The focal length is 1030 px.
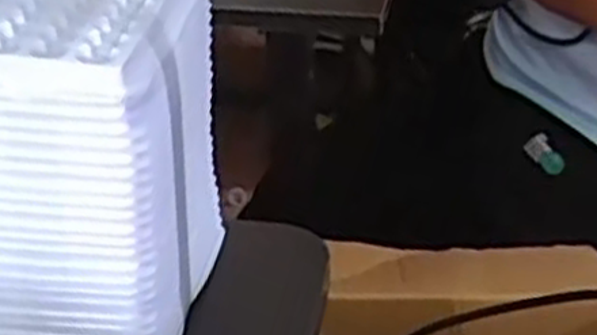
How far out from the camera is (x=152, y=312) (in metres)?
0.378

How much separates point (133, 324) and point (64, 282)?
30 mm

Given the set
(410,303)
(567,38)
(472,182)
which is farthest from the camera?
(472,182)

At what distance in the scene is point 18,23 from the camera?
0.361 meters

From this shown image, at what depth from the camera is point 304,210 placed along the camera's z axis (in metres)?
1.165

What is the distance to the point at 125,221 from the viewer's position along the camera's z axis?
1.175 ft

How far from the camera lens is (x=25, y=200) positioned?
358 mm

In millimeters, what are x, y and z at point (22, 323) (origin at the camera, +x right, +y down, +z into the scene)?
(-103, 58, 384)

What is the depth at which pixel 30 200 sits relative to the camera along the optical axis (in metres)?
0.357

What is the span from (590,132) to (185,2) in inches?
21.92

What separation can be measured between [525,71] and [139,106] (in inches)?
25.52

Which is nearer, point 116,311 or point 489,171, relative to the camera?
point 116,311

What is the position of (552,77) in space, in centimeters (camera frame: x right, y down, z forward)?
(22.8, -8.0, 91.5)

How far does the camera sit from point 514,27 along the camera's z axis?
909 mm

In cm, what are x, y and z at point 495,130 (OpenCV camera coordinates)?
(18.5, -3.4, 96.0)

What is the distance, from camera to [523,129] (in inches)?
36.78

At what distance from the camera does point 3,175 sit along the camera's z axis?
35.4 cm

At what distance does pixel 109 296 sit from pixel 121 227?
0.031m

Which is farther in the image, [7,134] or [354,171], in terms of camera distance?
[354,171]

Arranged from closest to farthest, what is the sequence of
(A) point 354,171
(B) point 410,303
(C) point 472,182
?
(B) point 410,303, (C) point 472,182, (A) point 354,171

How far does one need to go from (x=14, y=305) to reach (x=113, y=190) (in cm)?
6.6

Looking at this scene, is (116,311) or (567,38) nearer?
(116,311)

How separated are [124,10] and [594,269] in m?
0.498
